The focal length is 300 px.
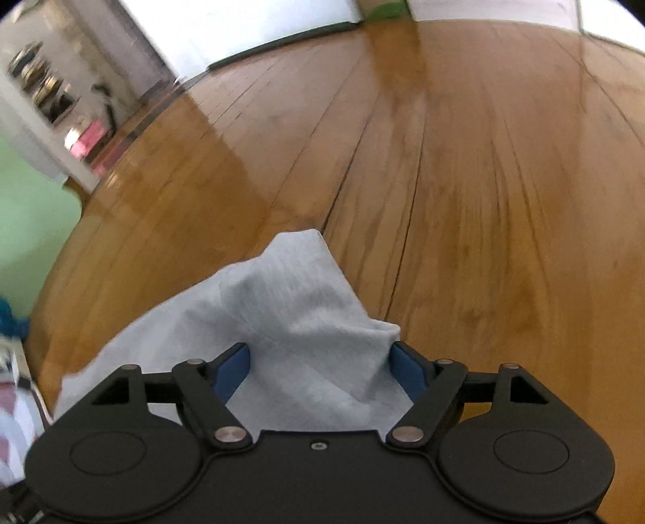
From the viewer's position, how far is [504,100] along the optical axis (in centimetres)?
28.4

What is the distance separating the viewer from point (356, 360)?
0.459 feet

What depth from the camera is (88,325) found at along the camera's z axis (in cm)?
34.8

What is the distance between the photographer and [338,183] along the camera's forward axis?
0.972 feet

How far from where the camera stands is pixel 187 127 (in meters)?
0.65

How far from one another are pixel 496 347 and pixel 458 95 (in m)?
0.34

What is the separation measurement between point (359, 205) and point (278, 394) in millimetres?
183

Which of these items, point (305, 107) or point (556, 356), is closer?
point (556, 356)

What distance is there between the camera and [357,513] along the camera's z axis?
0.04 m

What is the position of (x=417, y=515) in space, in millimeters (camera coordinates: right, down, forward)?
(16, 38, 34)

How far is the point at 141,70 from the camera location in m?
1.42

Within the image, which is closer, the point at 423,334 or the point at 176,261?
the point at 423,334

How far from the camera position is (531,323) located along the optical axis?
0.515 feet

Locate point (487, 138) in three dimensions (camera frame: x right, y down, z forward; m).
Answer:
(0.179, -0.143, 0.258)

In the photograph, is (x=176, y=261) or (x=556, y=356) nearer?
(x=556, y=356)

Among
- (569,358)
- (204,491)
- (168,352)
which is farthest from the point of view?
(168,352)

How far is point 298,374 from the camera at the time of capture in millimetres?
149

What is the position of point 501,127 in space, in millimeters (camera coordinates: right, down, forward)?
(204, -162, 259)

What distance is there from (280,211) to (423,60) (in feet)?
1.36

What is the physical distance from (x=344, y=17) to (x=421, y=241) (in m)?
0.82

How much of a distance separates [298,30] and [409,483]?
1.06m

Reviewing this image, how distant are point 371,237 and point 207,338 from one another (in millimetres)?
150

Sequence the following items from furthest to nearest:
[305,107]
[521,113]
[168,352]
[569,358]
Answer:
[305,107] → [521,113] → [168,352] → [569,358]
